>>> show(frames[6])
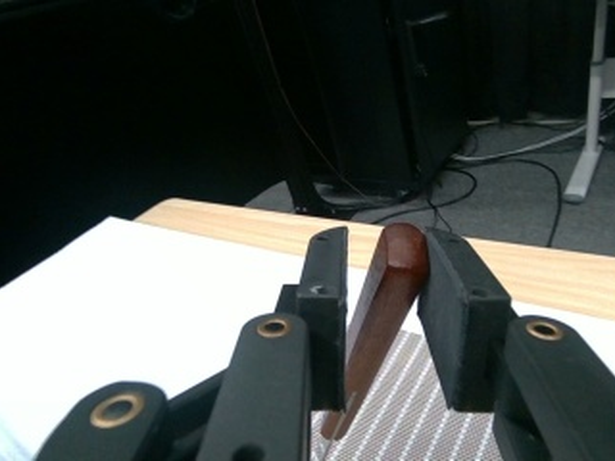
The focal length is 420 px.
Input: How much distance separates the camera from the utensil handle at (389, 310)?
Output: ~0.10 meters
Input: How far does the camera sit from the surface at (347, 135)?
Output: ~1.61 meters
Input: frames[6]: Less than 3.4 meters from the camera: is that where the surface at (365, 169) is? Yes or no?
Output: Yes
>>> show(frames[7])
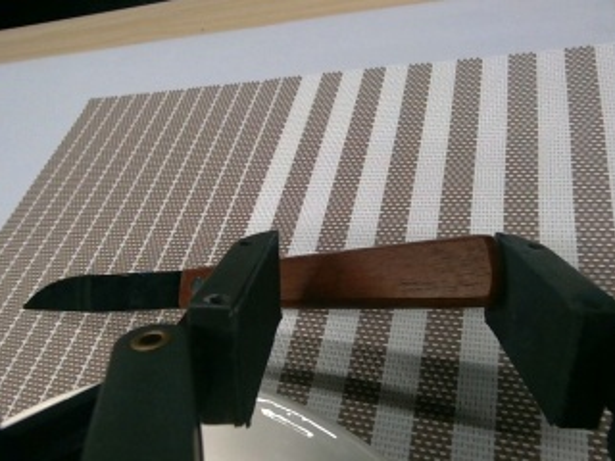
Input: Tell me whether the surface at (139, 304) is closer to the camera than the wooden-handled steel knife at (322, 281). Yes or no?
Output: No
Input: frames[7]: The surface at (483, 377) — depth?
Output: ~0.12 meters
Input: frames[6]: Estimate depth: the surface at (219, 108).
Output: ~1.50 meters
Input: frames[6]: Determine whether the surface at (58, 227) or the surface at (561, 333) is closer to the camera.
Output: The surface at (561, 333)
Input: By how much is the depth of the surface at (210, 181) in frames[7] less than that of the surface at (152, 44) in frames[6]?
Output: 1.07 meters
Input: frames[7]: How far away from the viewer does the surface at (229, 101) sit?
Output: ~0.23 meters
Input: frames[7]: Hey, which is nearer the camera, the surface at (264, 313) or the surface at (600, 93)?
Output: The surface at (264, 313)
